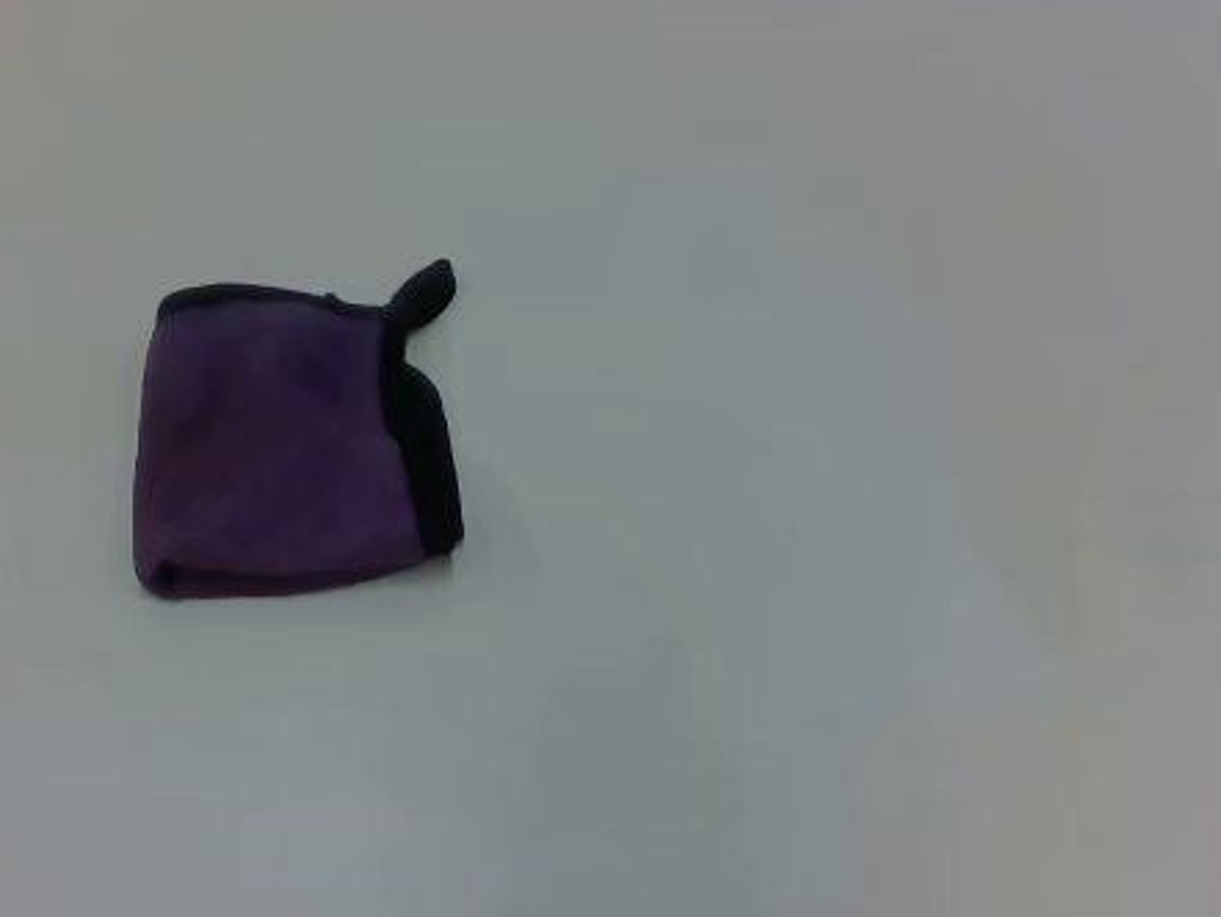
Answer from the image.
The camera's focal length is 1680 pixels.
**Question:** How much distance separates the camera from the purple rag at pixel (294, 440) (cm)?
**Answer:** 58 cm.

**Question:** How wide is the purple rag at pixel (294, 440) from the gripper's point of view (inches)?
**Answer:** 4 in.

